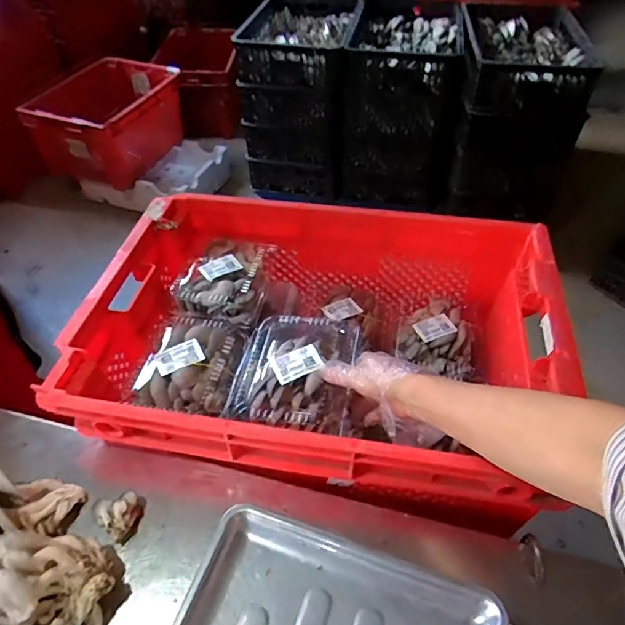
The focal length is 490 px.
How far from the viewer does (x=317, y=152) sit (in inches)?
76.08

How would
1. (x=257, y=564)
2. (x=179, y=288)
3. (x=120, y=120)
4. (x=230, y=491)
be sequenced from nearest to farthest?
(x=257, y=564)
(x=230, y=491)
(x=179, y=288)
(x=120, y=120)

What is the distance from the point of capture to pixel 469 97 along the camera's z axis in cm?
178.7

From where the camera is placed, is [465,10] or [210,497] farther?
[465,10]

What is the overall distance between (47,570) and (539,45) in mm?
2155

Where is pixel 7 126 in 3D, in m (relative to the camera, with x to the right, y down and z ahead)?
(-1.420, -0.865, 2.278)

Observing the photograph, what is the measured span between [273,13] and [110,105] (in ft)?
2.803

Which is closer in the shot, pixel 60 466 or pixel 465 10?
pixel 60 466

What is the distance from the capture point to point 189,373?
64.7 cm

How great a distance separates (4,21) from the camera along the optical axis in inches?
81.99

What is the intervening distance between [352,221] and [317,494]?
1.374 ft

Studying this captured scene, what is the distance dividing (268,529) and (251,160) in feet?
5.612

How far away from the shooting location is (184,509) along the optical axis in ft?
1.861

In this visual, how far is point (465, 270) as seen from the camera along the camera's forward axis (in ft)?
2.668

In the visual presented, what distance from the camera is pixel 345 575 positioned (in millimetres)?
405

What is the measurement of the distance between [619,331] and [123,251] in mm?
1802

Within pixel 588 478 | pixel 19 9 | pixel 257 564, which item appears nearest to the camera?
pixel 588 478

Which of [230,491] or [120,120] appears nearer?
[230,491]

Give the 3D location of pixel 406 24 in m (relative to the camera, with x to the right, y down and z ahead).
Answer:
(0.392, -1.197, 2.036)

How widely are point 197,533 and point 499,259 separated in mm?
580

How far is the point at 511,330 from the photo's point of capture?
659 millimetres

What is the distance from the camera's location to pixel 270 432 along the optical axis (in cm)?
51.9

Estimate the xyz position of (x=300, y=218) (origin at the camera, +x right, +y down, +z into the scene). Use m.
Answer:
(-0.019, -0.152, 0.792)
